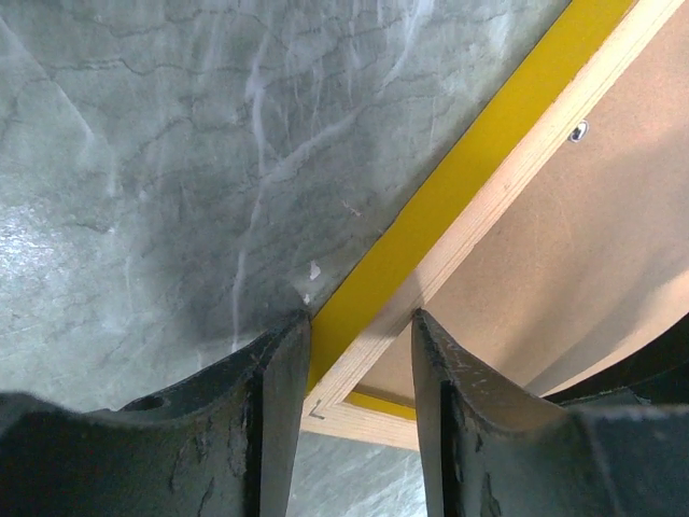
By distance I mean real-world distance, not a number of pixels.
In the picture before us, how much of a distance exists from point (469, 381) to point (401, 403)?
0.350ft

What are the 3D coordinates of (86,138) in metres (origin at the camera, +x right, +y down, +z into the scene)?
(-0.054, -0.025, 0.101)

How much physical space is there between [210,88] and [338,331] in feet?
0.253

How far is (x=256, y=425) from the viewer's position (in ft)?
0.276

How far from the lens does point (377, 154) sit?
13.2 cm

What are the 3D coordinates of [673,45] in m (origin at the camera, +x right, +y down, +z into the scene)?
(0.107, -0.069, 0.142)

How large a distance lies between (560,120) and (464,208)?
1.43 inches

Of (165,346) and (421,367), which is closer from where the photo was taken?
(421,367)

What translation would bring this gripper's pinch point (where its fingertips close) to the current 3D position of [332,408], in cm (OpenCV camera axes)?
(-0.9, 3.1, 0.5)

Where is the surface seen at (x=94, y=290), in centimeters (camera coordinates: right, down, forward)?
(-6.2, 0.8, 11.9)

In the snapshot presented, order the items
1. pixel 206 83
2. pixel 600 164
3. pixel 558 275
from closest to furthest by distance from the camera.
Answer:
pixel 206 83 < pixel 600 164 < pixel 558 275

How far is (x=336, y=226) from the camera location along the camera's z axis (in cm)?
14.0

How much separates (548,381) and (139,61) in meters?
0.249

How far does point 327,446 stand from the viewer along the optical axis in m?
0.199

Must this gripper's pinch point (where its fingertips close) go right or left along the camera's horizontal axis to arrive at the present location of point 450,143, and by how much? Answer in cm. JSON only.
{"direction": "right", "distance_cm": 2.8}

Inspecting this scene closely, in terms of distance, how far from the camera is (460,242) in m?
0.137

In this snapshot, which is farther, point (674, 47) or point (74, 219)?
point (674, 47)

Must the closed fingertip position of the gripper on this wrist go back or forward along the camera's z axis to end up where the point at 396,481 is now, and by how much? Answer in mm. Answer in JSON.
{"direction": "forward", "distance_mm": 95}

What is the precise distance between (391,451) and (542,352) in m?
0.091

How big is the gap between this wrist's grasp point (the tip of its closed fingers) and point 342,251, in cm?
2.2

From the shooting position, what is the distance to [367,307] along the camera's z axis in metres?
0.141

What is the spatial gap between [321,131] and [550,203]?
0.091 metres

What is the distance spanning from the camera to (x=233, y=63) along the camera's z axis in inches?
4.11

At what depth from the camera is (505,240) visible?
16.5 cm

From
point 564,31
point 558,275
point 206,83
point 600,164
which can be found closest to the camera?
point 206,83

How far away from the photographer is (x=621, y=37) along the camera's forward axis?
119 mm
